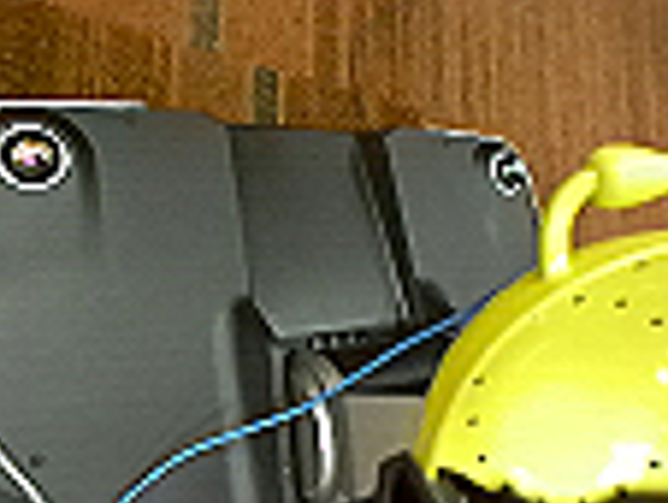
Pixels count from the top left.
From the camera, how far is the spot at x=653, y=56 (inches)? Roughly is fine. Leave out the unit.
59
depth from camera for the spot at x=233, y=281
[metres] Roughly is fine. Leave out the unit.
0.48
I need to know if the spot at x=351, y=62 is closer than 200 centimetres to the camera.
Yes.
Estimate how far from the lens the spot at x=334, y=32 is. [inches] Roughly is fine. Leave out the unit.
38
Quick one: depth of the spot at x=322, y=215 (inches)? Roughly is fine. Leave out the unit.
23
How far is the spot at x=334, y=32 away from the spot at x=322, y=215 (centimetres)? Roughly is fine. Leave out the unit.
51
